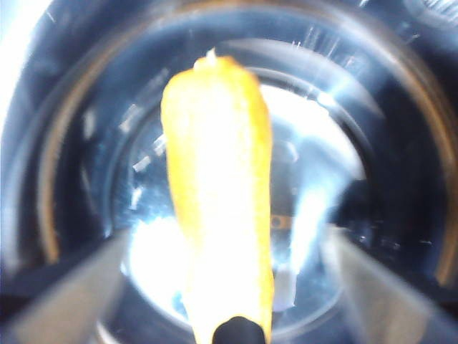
**Question:** State the lateral offset of the glossy yellow-orange toy corn cob at (218, 193) with respect to the gripper tips. Give it in inches. Use signs: + is right.
**Answer:** -0.2

